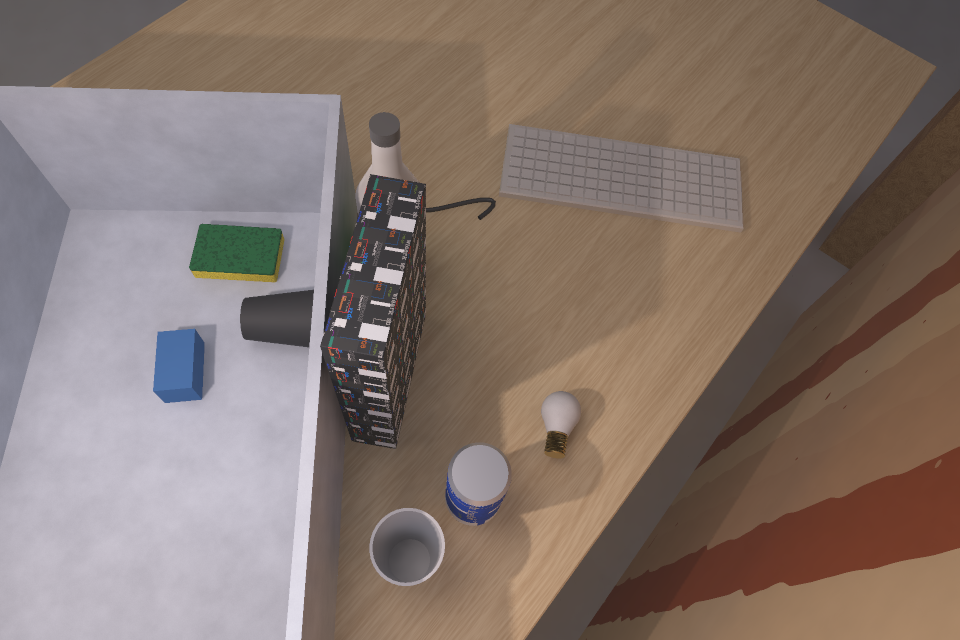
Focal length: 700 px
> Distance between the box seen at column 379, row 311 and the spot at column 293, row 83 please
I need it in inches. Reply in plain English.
The Euclidean distance from the box seen at column 379, row 311 to the spot at column 293, row 83 measures 24.9 inches.
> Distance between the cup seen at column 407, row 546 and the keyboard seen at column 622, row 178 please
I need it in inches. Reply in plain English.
The Euclidean distance from the cup seen at column 407, row 546 to the keyboard seen at column 622, row 178 measures 23.6 inches.
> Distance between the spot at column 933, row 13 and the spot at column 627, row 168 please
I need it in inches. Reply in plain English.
The Euclidean distance from the spot at column 933, row 13 to the spot at column 627, row 168 measures 84.5 inches.
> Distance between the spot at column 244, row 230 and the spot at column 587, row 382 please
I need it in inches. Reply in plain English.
The Euclidean distance from the spot at column 244, row 230 to the spot at column 587, row 382 measures 19.5 inches.
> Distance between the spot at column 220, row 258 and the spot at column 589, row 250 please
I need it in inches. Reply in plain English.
The Euclidean distance from the spot at column 220, row 258 to the spot at column 589, row 250 measures 19.7 inches.
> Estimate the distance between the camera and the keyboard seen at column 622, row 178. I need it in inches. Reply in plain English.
The keyboard seen at column 622, row 178 has a depth from the camera of 40.4 inches.
